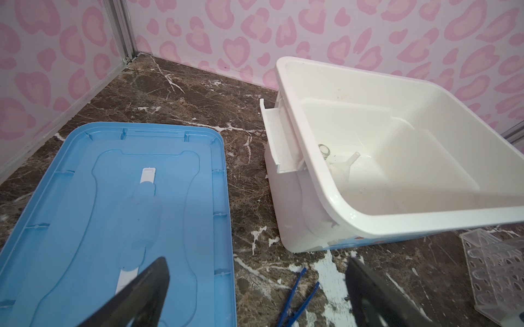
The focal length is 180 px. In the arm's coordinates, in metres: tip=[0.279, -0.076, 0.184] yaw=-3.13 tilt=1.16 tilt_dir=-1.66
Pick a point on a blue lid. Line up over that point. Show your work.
Blue lid: pixel (99, 223)
Spot straight below the gripper: (220, 301)
Error right in the picture ~ -0.168 m
Error up in the picture ~ 0.079 m
Picture right, in the arm's axes = (cos(yaw), sin(yaw)) = (cos(-3.13), sin(-3.13)) = (-1.000, -0.012)
Picture up, in the arm's axes = (-sin(yaw), cos(yaw)) = (0.012, -1.000)
Move = error right * picture right + error up * picture up = -0.168 * (-1.000, -0.012) + 0.079 * (0.012, -1.000) = (0.169, -0.077) m
Goal = tip + move = (0.279, -0.076) + (0.169, -0.077) = (0.448, -0.153) m
Length of the move = sqrt(0.169**2 + (-0.077)**2) = 0.186 m
Lined up to begin with (within 0.02 m)? 0.186 >= 0.02, so no
